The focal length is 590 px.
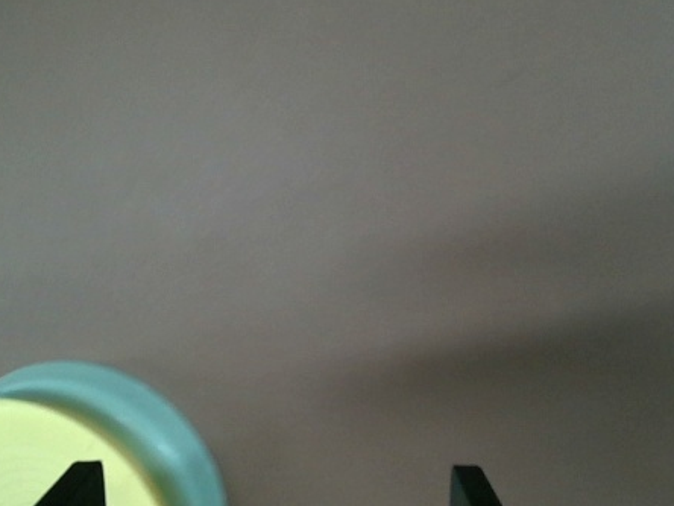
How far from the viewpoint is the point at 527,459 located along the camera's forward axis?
0.295 meters

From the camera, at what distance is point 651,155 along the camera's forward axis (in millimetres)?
273

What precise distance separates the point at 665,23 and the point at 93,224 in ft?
0.984

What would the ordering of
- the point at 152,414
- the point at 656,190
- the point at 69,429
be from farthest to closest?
the point at 152,414, the point at 69,429, the point at 656,190

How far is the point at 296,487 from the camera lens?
0.315m

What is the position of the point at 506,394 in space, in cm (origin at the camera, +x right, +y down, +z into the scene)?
(8.5, 7.1, 29.4)

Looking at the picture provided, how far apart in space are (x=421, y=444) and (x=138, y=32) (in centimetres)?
26.0

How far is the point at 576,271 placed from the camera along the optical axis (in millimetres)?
284

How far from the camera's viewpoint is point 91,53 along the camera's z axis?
0.311 m

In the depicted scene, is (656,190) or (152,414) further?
(152,414)

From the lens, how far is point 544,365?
0.290 metres

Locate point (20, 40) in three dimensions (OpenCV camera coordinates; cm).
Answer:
(-17.3, -11.6, 31.7)

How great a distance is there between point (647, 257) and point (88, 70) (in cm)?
29.8

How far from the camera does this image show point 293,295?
306 millimetres

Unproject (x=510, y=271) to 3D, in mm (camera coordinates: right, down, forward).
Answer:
(85, 9, 289)

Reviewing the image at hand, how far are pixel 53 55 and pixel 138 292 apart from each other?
136 millimetres

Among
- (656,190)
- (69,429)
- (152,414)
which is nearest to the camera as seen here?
(656,190)

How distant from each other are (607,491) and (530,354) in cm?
7.9

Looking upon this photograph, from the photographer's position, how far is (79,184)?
31.9cm

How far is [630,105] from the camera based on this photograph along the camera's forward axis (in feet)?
0.895

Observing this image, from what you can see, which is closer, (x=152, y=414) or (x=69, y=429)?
(x=69, y=429)

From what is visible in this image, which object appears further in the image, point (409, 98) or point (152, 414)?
point (152, 414)

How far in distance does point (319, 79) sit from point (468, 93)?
73mm
